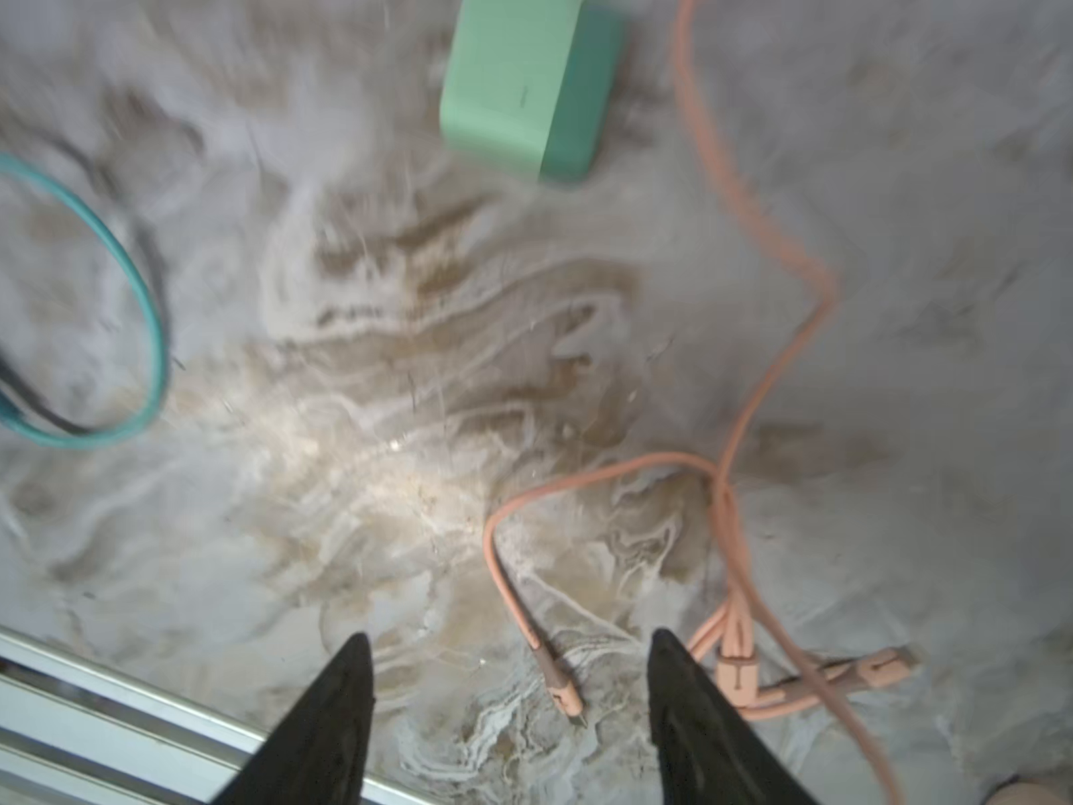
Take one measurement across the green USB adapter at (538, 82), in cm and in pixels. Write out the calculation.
Physical size ≈ 4.5 cm
Endpoints: (448, 61), (609, 100)
Apparent size = √((609 - 448)² + (100 - 61)²) = 166 px
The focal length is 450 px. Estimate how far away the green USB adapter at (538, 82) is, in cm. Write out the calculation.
Depth = focal length × physical size / apparent size = 450 × 4.5 / 166 = 12.2 cm
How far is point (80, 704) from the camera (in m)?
0.184
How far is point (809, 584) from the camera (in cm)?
18.3
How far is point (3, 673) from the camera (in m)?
0.180
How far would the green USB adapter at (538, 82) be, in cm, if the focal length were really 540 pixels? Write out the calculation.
Depth = focal length × physical size / apparent size = 540 × 4.5 / 166 = 14.6 cm
